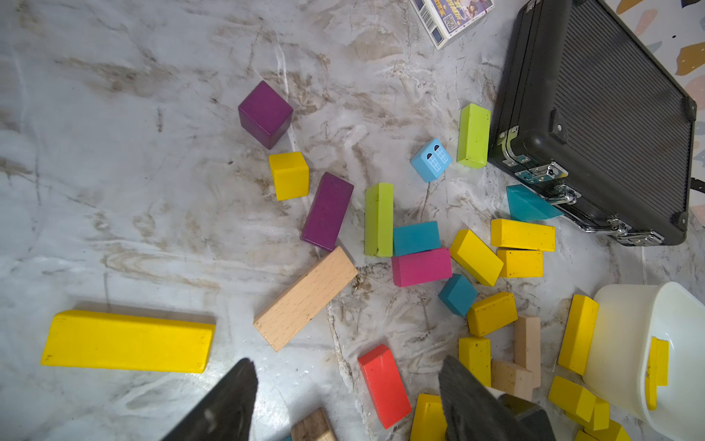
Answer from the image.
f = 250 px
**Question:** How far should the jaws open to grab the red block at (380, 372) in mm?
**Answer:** 31

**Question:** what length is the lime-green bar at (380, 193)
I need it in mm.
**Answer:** 59

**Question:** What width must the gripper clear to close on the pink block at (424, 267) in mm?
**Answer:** 27

